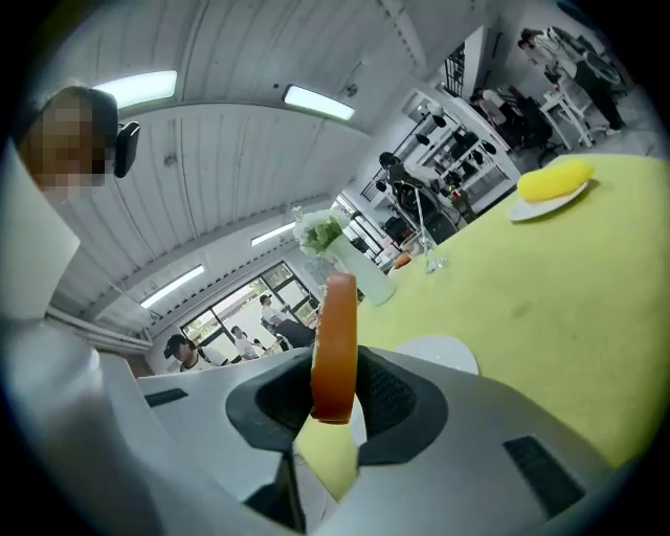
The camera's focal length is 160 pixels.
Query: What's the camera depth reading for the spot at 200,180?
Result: 1.38 m
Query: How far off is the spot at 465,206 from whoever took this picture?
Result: 1.73 m
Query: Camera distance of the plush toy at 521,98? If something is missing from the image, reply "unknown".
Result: unknown
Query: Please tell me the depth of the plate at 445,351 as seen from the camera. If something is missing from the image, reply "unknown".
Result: 0.15 m
